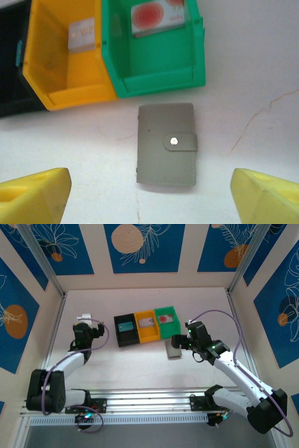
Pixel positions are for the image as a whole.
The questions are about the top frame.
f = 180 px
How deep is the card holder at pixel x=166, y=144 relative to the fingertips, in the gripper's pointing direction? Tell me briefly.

Approximately 5 inches.

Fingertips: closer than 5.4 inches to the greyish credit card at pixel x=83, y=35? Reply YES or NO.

NO

